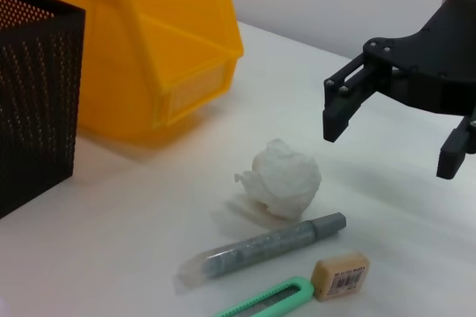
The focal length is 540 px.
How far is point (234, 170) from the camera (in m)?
0.420
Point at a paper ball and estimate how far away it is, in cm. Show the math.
Position in the image: (280, 180)
Edges: (254, 159), (312, 200)
Apparent span = sqrt((312 - 254)^2 + (200 - 159)^2) = 71 px
Physical span ≈ 4.8 cm
Distance from the camera = focal length * physical span / apparent span = 540 * 4.8 / 71 = 36.5 cm
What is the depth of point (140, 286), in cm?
28.8
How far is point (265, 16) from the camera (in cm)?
81.2
